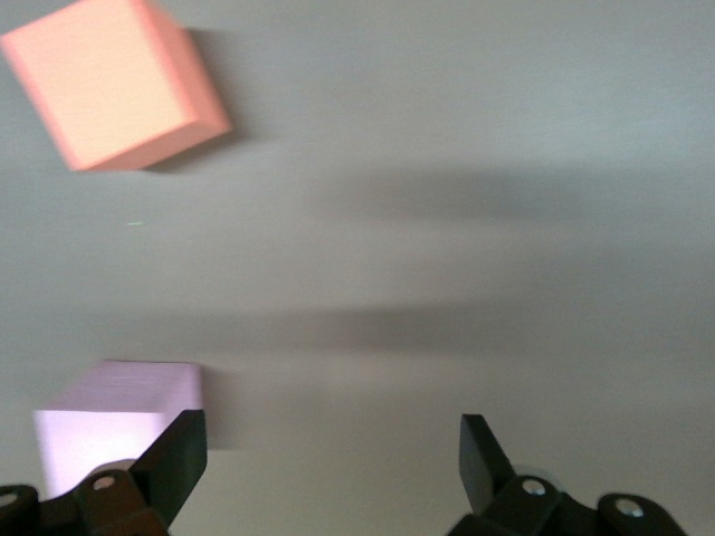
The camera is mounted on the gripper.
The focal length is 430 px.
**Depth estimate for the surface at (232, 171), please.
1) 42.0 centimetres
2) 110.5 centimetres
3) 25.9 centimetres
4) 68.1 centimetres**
3)

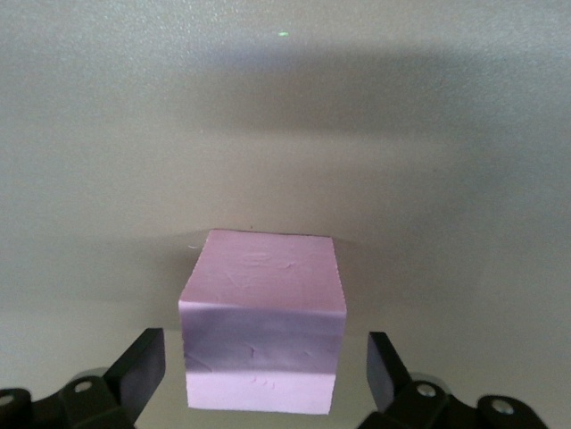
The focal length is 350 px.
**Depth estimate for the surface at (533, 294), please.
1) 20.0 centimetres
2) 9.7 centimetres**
1)

